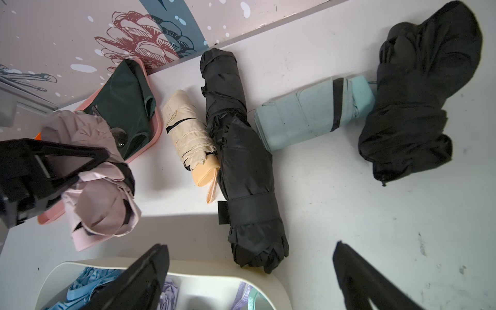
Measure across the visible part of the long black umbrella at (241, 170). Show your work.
Actual size ≈ 31.6 cm
Endpoints: (219, 50), (260, 266)
Size in pixels = √((260 − 219)² + (266 − 50)²) = 220 px
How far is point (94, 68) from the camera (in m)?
0.486
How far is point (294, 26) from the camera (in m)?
0.332
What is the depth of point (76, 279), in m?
0.273
